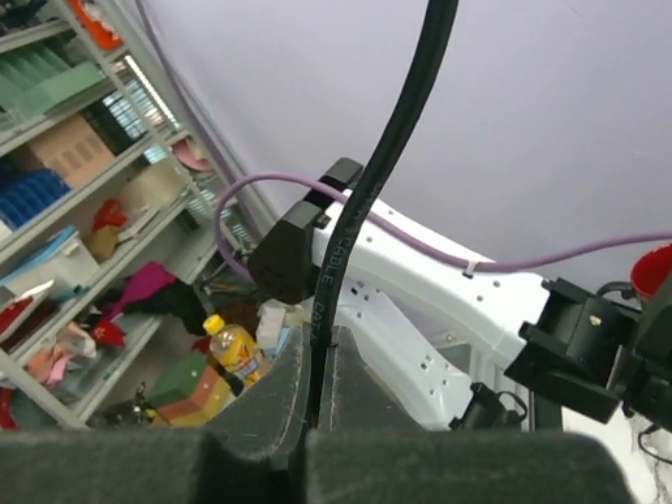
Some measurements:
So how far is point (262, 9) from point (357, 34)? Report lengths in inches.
about 5.3 in

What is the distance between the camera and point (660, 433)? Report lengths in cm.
about 53.3 cm

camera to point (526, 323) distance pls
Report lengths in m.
about 0.352 m

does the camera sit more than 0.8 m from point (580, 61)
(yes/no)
no

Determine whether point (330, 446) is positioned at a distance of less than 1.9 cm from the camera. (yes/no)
no

